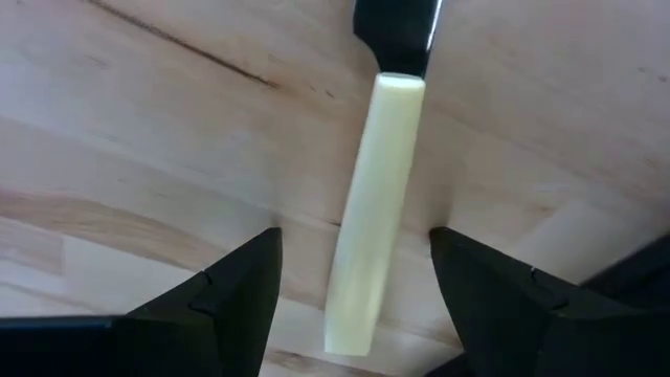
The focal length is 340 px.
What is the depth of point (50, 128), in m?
0.08
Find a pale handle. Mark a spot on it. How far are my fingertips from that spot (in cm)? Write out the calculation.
Where the fingertips would meet: pixel (366, 245), depth ≈ 10.9 cm
Pale handle: pixel (373, 211), depth ≈ 8.8 cm
Forward = object depth − fingertip depth = 8.8 − 10.9 = -2.1 cm
Right of the fingertips ≈ 0.0 cm
Down from the fingertips ≈ -1.2 cm
Distance = √(forward² + right² + down²) = √((-2.1)² + 0.0² + (-1.2)²) = 2.4 cm
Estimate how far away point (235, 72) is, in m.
0.07
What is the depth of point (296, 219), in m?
0.10
